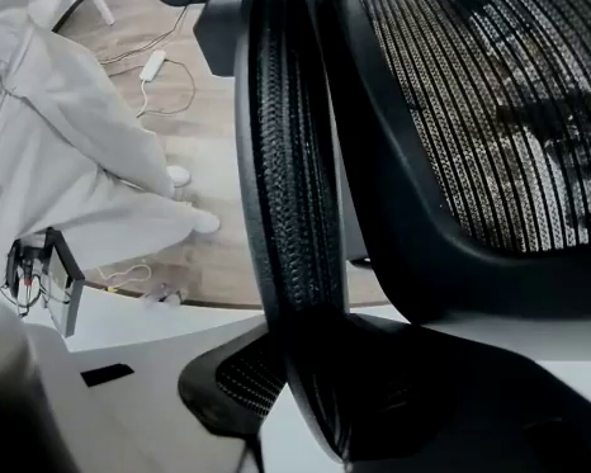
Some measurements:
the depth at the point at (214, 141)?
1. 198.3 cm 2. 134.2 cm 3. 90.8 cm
3
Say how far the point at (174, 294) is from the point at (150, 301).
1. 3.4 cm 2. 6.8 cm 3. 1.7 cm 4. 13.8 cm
4
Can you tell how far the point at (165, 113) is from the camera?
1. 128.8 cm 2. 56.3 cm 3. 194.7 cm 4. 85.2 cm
4
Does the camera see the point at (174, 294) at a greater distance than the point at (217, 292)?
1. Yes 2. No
2
